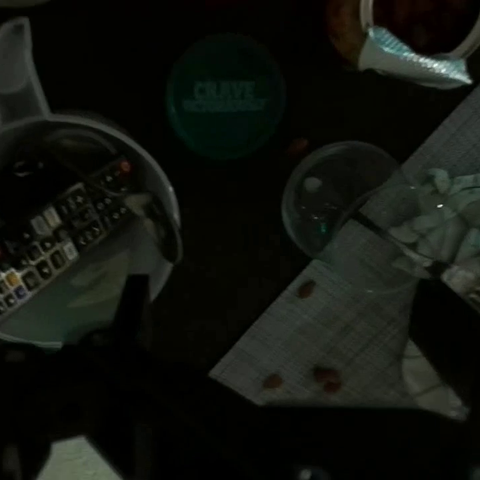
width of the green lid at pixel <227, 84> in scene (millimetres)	83
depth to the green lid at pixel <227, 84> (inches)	13.4
